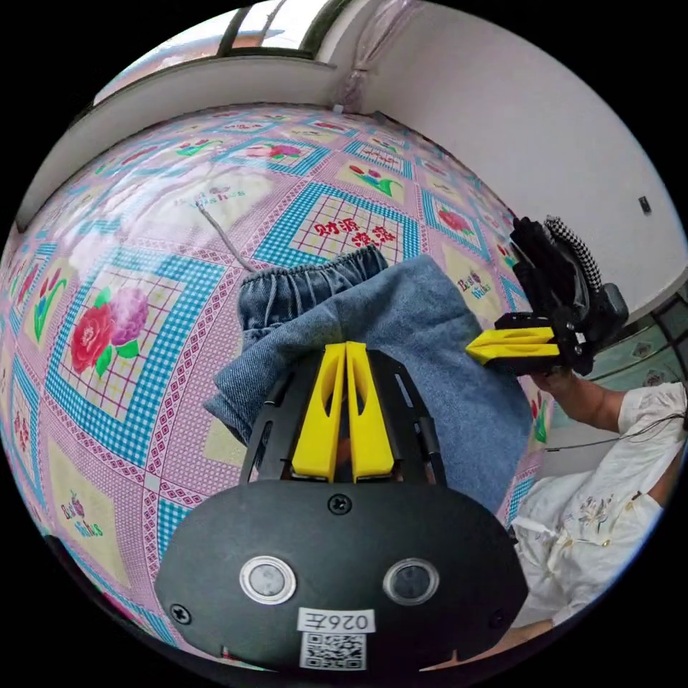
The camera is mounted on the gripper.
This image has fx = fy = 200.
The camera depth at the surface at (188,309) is 17.2 cm.
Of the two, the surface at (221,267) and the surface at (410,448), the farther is the surface at (221,267).
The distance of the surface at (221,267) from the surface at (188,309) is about 6.3 cm.
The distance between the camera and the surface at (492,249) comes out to 48.2 cm.
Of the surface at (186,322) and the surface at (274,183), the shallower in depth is the surface at (186,322).
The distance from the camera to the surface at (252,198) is 24.8 cm.
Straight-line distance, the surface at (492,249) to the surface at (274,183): 62.1 cm.
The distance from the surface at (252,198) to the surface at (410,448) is 37.7 cm.
